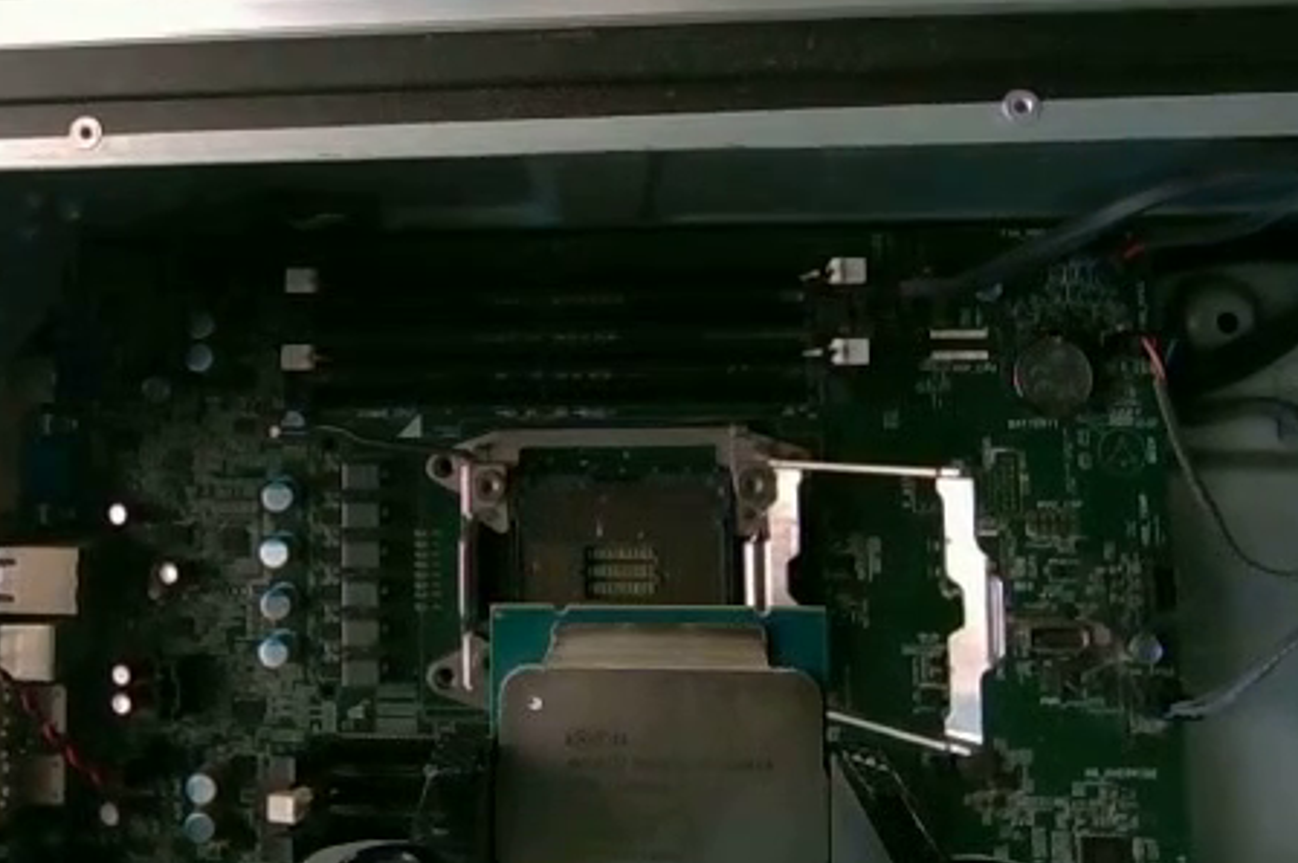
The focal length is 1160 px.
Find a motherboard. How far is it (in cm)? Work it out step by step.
Location: (323, 447)
Endpoints: (82, 579), (1169, 579)
Size in pixels = 1169 - 82 = 1087 px
Physical size: about 27.8 cm
Distance = focal length * physical size / size in pixels = 1160 * 27.8 / 1087 = 29.7 cm
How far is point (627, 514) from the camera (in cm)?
30.5
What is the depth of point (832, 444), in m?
0.30
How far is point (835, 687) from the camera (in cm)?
30.1
